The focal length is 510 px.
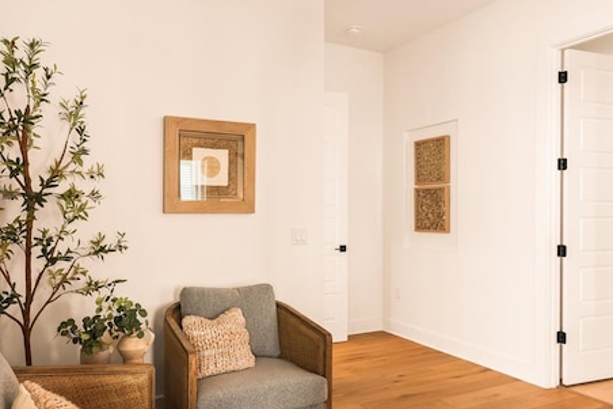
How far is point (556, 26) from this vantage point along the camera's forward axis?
375 cm

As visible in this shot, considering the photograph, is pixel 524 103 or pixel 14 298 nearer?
pixel 14 298

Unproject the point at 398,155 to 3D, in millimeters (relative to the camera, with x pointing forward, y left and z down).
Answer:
(5335, -938, -499)

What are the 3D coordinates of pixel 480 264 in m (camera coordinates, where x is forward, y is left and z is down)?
(4.39, -1.47, 0.51)

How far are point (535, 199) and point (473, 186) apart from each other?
67cm

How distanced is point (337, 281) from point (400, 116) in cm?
180

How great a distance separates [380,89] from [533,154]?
6.74 ft

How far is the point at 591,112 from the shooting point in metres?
3.87

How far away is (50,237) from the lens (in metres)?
2.62

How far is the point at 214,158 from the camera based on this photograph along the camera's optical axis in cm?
333

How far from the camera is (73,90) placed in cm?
295

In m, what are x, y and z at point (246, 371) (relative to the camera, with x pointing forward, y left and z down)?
(2.68, 0.32, 0.88)

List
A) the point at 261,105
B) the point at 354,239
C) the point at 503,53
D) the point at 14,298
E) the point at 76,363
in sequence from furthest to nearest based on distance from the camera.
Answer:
the point at 354,239 > the point at 503,53 > the point at 261,105 > the point at 76,363 > the point at 14,298

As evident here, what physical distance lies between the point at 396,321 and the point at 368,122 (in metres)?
2.09

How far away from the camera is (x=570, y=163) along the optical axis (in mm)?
3792

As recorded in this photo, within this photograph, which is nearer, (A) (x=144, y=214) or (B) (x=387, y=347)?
(A) (x=144, y=214)

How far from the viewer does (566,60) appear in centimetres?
381

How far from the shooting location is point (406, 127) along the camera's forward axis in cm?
523

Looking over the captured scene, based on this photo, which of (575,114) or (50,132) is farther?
(575,114)

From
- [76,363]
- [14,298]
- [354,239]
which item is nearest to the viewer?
[14,298]

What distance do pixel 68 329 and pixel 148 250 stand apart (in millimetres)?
643

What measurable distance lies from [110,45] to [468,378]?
3450 mm

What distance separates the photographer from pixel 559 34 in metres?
3.72
